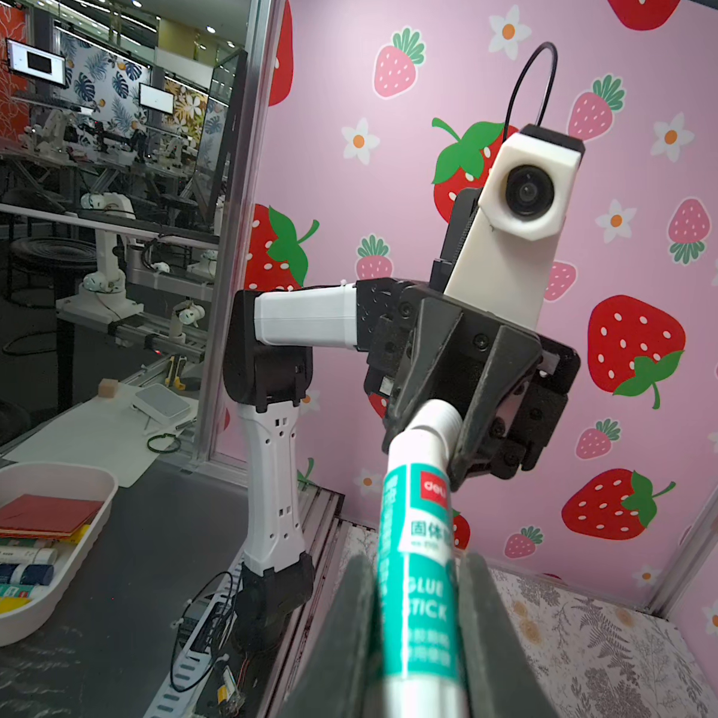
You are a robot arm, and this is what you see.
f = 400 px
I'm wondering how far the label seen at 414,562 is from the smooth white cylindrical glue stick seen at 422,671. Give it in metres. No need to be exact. 0.02 meters.
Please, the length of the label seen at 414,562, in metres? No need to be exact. 0.04 meters.
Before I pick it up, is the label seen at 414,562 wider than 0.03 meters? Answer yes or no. No.
